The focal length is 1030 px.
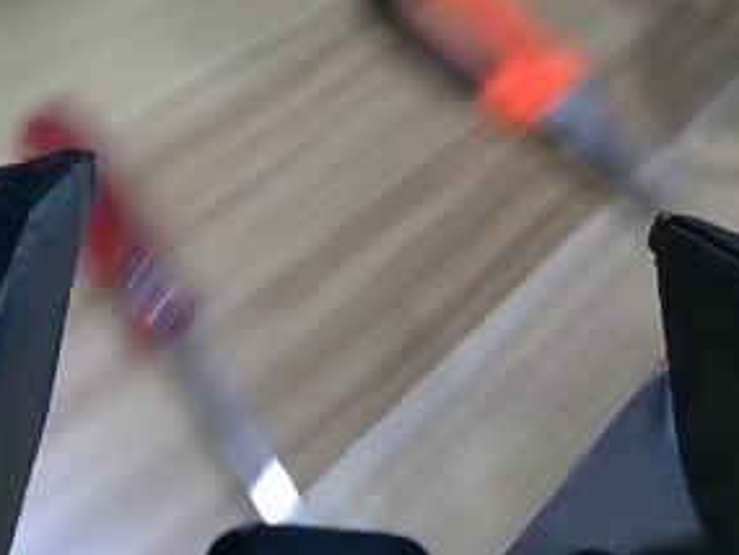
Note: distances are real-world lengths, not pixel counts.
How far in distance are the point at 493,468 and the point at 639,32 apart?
0.232 m

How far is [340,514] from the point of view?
30.3 centimetres

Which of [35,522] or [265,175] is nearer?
[35,522]

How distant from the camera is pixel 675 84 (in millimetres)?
447

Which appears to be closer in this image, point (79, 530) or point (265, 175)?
point (79, 530)

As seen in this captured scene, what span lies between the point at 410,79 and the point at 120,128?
0.391 ft

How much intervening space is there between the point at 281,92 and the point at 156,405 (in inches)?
5.36

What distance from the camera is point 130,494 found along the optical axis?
28.9cm

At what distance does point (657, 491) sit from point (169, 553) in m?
0.783

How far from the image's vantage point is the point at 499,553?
31.3 cm

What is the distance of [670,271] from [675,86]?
35.1 centimetres

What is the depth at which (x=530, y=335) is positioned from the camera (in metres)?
0.355

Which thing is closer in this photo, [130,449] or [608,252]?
[130,449]

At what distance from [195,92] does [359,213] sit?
0.250ft

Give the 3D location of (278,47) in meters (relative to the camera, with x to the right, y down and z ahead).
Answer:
(-0.036, -0.090, 0.392)

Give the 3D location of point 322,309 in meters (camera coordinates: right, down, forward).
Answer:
(-0.016, 0.010, 0.337)

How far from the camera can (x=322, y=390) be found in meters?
0.322

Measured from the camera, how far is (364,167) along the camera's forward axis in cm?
37.3

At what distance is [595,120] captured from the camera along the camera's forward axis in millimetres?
416

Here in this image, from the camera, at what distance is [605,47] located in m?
0.448

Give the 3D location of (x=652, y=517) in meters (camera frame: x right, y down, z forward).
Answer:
(0.255, 0.217, 0.972)
